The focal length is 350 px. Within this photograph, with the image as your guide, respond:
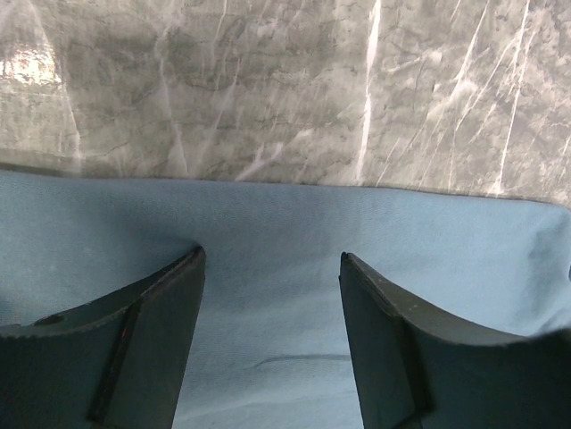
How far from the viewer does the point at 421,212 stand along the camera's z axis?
200mm

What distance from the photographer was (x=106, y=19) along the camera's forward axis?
11.3 cm

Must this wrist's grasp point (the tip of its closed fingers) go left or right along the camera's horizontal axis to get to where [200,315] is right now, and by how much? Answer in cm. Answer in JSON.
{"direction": "left", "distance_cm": 3.3}

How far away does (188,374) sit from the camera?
0.545 feet

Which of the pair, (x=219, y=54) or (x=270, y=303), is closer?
(x=219, y=54)

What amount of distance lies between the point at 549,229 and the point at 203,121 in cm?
26.7

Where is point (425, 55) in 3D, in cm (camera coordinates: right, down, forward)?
(6.8, -7.8, 16.8)

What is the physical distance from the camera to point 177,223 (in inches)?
5.62

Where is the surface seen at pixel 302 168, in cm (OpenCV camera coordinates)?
(0.8, -2.2, 16.0)

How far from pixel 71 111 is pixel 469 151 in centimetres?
19.9

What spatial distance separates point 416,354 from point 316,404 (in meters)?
0.178

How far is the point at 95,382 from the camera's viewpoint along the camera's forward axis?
0.067m

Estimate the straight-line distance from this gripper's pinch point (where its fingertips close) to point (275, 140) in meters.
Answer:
0.050

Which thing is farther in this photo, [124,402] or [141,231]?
[141,231]

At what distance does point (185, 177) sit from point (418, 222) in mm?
134

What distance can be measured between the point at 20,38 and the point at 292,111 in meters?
0.095

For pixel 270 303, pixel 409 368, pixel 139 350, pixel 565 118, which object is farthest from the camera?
pixel 565 118

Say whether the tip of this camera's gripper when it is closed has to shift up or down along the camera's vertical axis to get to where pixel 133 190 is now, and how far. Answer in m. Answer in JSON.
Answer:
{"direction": "up", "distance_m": 0.027}

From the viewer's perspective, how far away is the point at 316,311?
18.9 cm

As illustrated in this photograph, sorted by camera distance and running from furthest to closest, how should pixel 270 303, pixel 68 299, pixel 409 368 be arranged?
1. pixel 270 303
2. pixel 68 299
3. pixel 409 368

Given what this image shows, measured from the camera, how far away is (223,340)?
6.67 inches

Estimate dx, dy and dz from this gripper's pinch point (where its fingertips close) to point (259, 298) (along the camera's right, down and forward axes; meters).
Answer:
(-0.006, 0.022, 0.022)

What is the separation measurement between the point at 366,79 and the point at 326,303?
11.4 cm

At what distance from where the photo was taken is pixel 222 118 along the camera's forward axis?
5.44 inches

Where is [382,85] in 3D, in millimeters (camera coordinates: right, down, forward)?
(46, -62, 163)

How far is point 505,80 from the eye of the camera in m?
0.195
